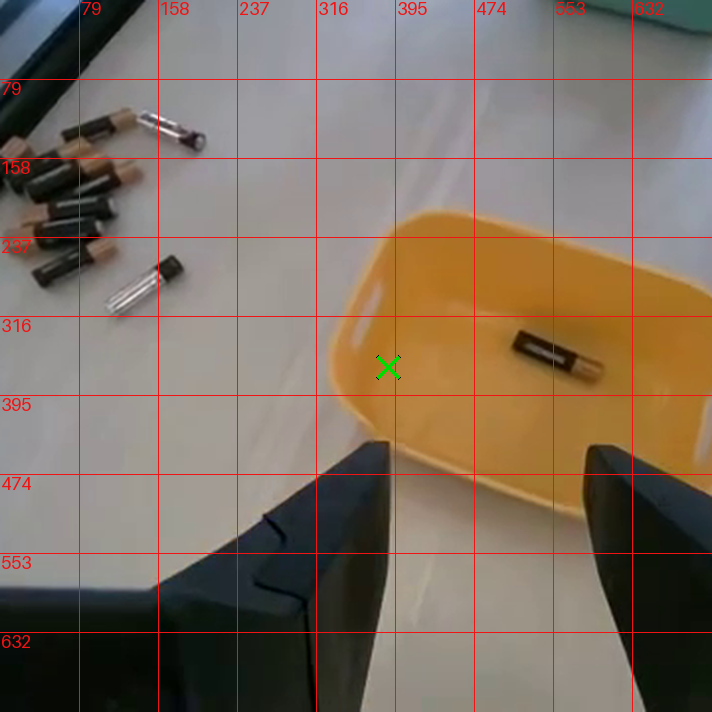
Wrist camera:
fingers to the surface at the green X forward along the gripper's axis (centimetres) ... 19
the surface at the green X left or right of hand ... left
